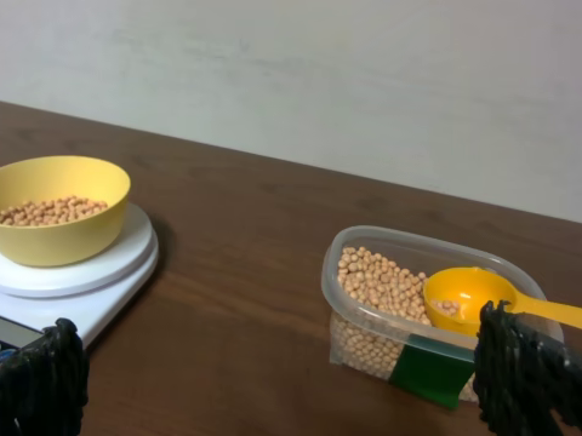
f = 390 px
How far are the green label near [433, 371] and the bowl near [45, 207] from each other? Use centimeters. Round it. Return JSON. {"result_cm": 33}
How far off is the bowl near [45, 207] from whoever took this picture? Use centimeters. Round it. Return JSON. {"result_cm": 33}
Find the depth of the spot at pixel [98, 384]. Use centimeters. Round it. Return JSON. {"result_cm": 25}
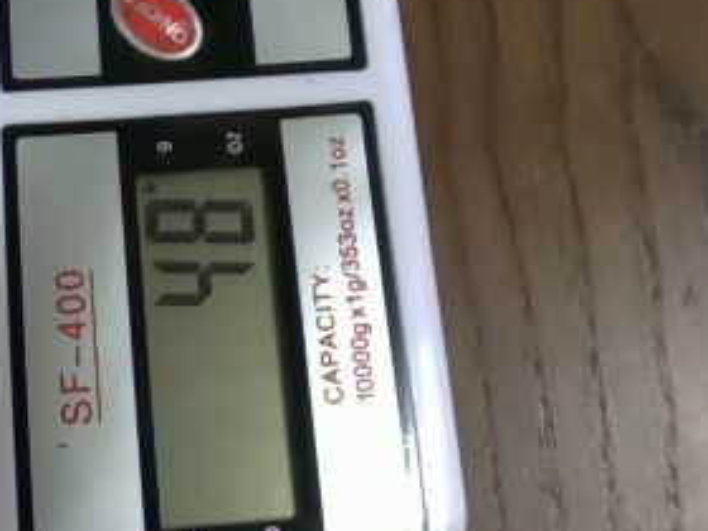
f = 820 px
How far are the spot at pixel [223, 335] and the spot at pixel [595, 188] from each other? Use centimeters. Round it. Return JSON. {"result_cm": 7}
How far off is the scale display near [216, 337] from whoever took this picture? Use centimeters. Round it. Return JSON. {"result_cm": 12}
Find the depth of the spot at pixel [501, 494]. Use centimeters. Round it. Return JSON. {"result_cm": 13}
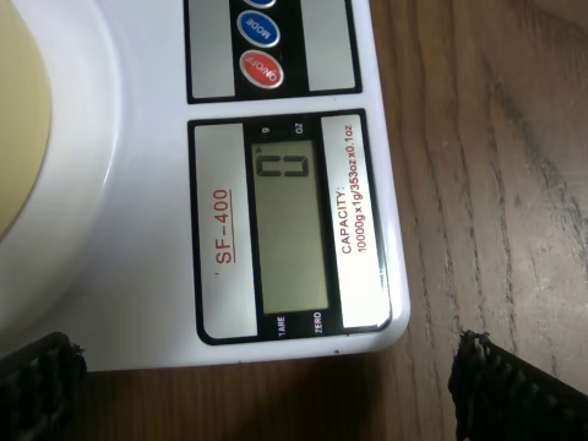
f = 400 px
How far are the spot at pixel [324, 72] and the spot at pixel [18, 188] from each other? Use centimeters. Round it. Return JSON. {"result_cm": 10}
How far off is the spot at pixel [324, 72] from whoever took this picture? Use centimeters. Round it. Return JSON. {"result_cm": 13}
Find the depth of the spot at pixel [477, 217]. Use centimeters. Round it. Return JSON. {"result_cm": 14}
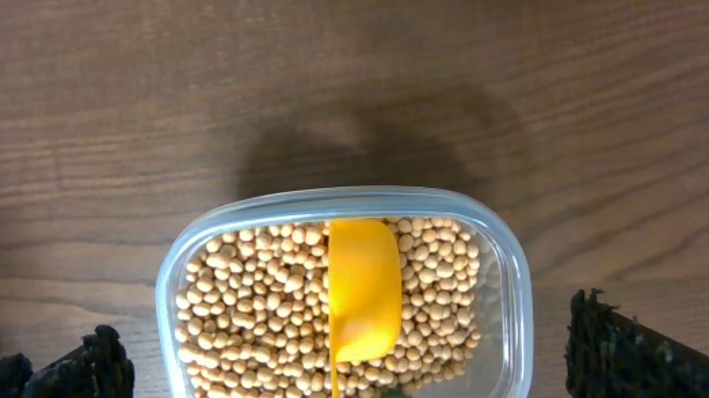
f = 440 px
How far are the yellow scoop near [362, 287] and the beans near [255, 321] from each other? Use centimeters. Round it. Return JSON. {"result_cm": 5}
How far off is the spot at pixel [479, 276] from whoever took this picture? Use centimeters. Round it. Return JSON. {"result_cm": 22}
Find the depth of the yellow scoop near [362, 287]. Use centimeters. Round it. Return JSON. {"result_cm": 20}
